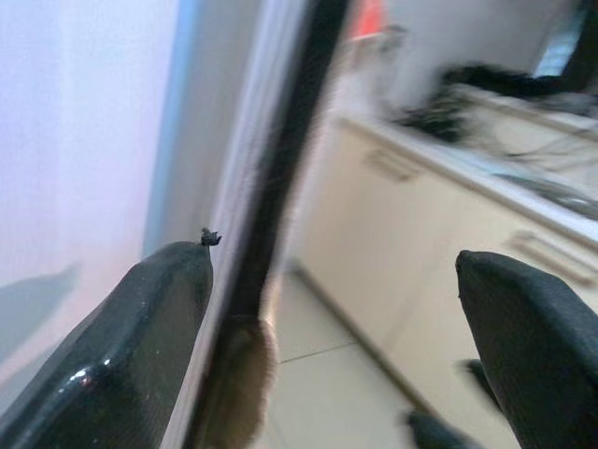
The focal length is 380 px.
> From the camera, how far is the spot at pixel (529, 246)?
Approx. 0.849 metres.
> How far is the spot at pixel (138, 287) from me, looking through this camera?
Approx. 0.070 metres.
> Tell which is farther away: the spot at pixel (108, 333) or the spot at pixel (475, 178).
The spot at pixel (475, 178).
> Distance from camera to the spot at pixel (461, 175): does it exceed 0.7 metres?
Yep.
> What's the camera depth reading for the spot at pixel (505, 192)?
Approx. 0.875 metres.
> Estimate how far the spot at pixel (108, 333) lies from the spot at pixel (475, 178) in the physical scene.
Approx. 0.949 metres.
